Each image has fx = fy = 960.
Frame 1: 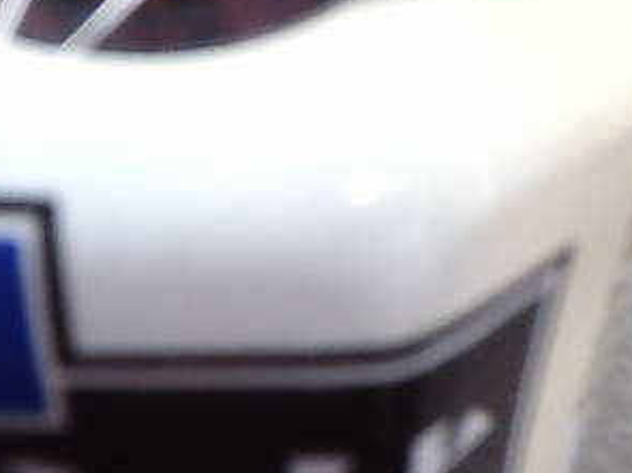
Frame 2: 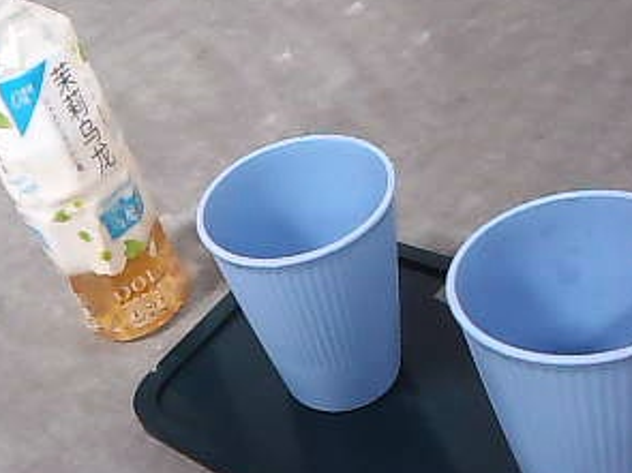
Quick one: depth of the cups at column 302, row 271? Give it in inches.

14.4 inches.

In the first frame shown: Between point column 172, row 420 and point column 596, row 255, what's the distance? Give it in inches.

1.7 inches.

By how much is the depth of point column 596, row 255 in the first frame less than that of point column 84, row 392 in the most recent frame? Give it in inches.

16.0 inches.

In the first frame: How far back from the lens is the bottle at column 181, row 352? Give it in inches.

1.8 inches.

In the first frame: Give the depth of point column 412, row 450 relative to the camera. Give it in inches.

2.2 inches.

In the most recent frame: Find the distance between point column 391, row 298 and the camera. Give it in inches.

16.0 inches.

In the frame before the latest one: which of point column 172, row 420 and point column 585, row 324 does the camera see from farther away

Point column 585, row 324.

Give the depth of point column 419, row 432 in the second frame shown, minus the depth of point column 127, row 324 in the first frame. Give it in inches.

14.5 inches.

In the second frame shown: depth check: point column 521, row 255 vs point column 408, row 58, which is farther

Point column 408, row 58.

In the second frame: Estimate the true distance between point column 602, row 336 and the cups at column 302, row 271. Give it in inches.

4.4 inches.

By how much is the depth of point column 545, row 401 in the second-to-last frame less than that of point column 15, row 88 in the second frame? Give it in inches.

12.7 inches.

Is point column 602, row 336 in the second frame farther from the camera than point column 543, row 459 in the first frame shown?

Yes.

